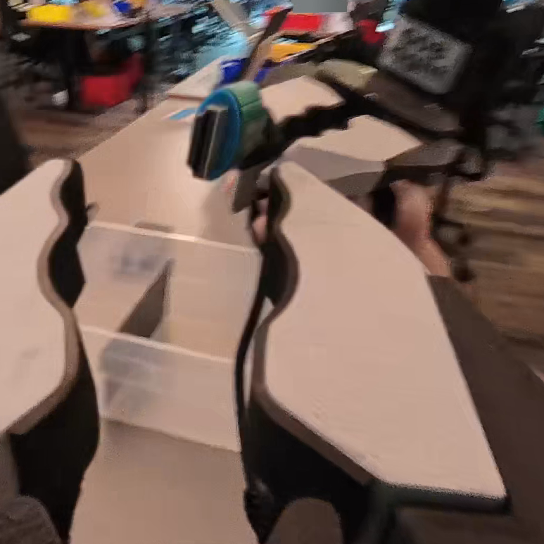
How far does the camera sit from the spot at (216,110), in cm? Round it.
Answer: 17 centimetres.
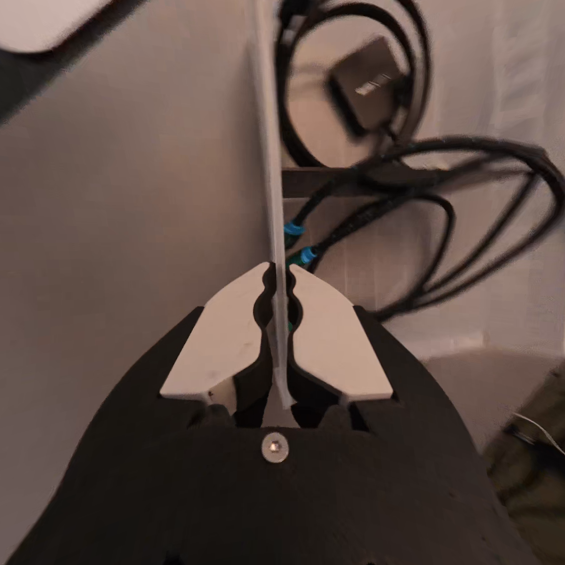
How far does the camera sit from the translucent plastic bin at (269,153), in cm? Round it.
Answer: 14 centimetres.
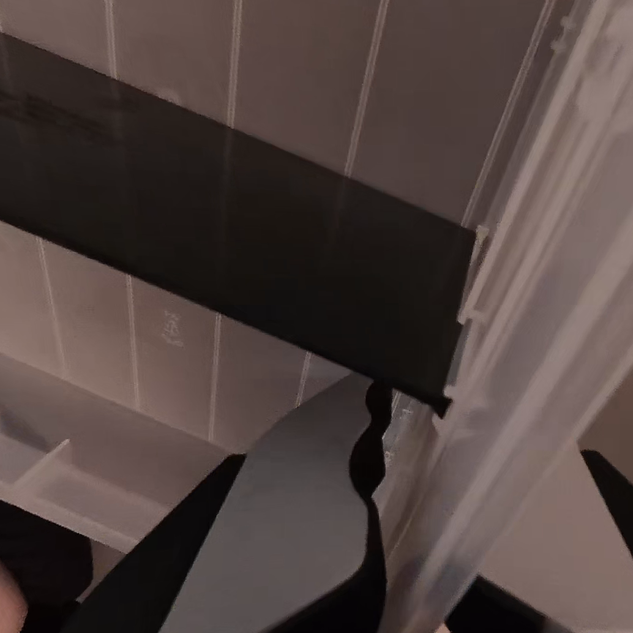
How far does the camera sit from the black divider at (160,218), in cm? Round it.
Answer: 10 centimetres.
